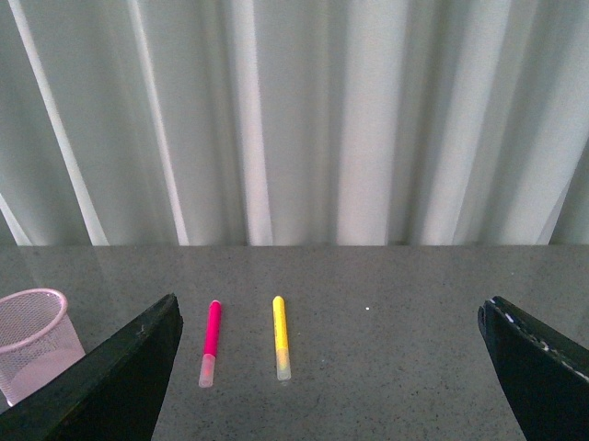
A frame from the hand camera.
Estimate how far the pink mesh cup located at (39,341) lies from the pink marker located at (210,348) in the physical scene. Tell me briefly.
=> Best guess: 7.1 inches.
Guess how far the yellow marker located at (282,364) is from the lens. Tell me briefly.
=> Somewhere near 17.1 inches.
